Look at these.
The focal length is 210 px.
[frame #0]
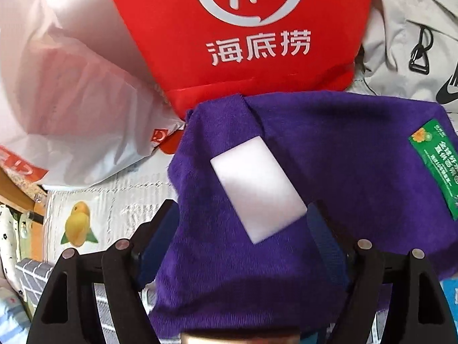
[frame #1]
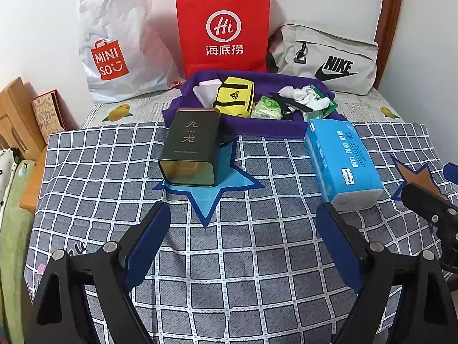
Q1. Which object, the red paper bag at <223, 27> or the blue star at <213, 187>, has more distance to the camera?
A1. the red paper bag

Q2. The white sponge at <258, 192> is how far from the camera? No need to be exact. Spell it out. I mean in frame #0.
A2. sixteen centimetres

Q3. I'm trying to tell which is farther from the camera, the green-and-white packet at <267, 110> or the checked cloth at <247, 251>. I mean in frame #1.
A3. the green-and-white packet

